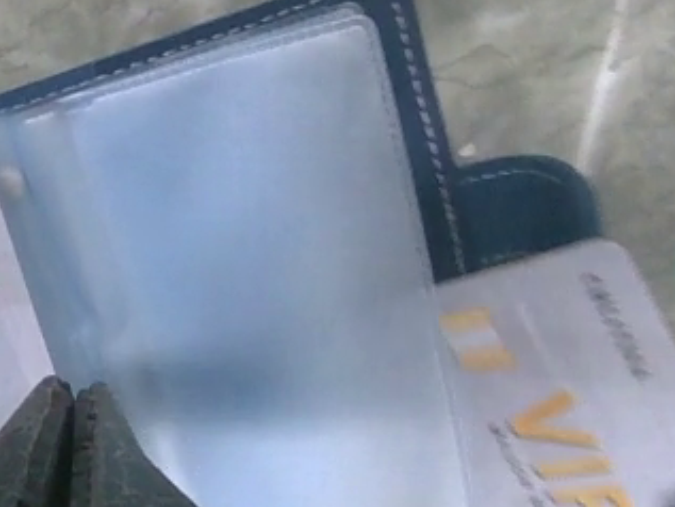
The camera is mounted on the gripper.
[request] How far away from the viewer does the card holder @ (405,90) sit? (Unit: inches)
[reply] It's roughly 6.9in from the lens.
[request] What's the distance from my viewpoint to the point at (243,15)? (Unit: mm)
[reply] Close to 163mm.
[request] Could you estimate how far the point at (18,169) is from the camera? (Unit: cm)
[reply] 15.1cm from the camera.
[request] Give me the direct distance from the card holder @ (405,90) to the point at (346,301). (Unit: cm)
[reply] They're about 4.0cm apart.
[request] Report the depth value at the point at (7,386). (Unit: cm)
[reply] 15.4cm.
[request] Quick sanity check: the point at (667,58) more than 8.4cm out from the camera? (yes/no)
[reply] Yes
